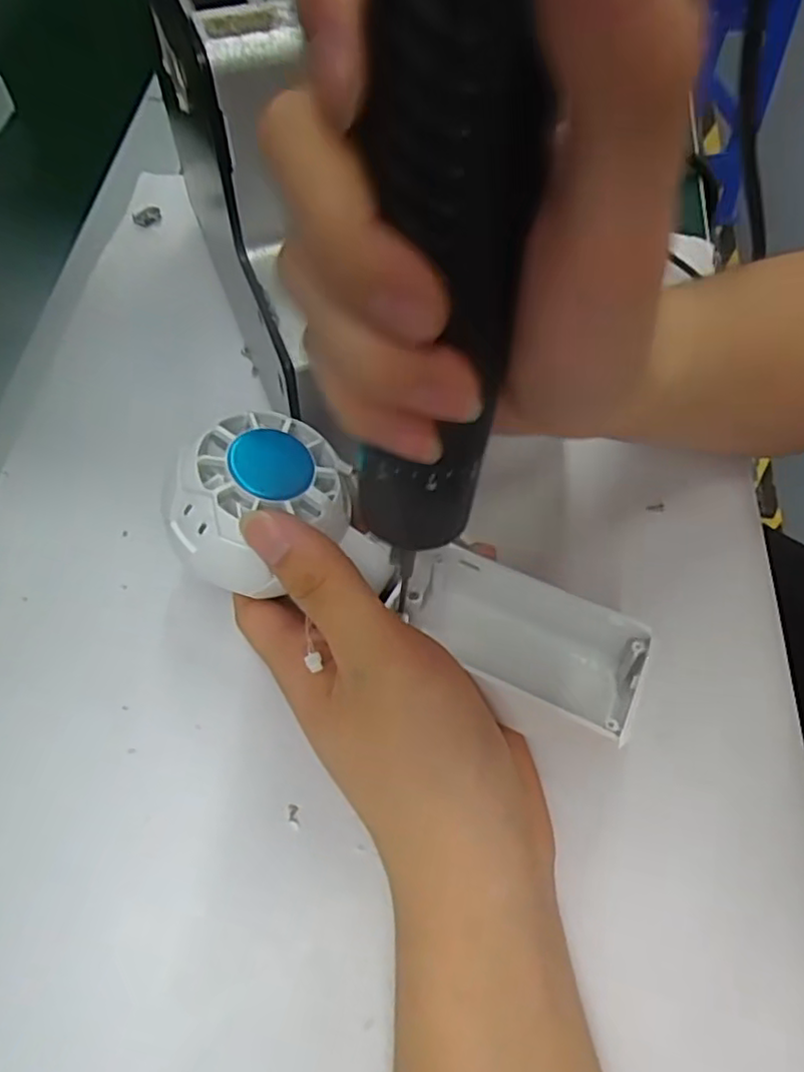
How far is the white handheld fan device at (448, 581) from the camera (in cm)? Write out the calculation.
Opposite edges: (172, 472), (647, 655)
Physical size: about 16.8 cm
Apparent size = sqrt((647 - 172)^2 + (655 - 472)^2) = 509 px
Focal length: about 690 px
Depth = focal length * physical size / apparent size = 690 * 16.8 / 509 = 22.8 cm
